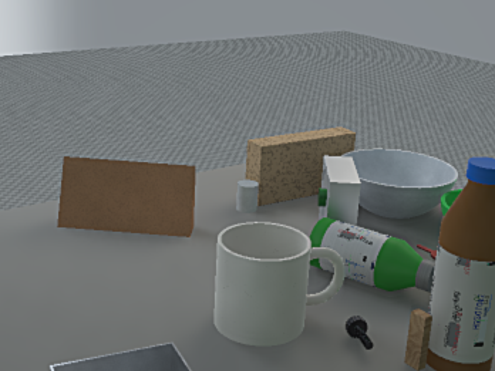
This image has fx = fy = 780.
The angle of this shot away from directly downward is 70°.
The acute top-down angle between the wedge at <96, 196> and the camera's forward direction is 87°.
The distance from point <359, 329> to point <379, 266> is 3.6 in.
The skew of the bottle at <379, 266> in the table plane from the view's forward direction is 57°.
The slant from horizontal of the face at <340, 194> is 90°.
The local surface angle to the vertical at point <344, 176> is 88°.
